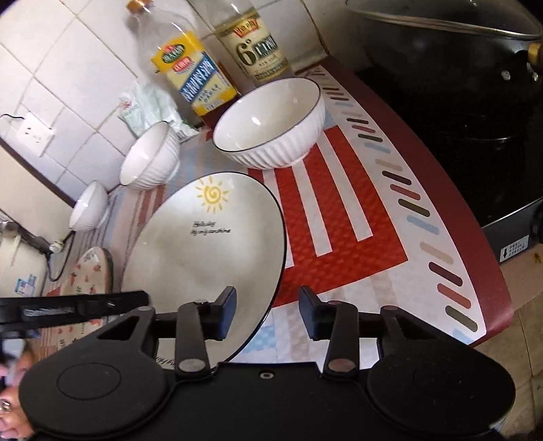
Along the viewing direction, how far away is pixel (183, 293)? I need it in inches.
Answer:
9.3 inches
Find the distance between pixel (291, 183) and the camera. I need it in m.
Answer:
0.242 meters
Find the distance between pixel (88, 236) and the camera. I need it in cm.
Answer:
46.6 centimeters
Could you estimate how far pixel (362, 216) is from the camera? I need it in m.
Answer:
0.189 meters
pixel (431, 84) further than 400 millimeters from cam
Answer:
no
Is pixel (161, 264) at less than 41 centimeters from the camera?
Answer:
yes
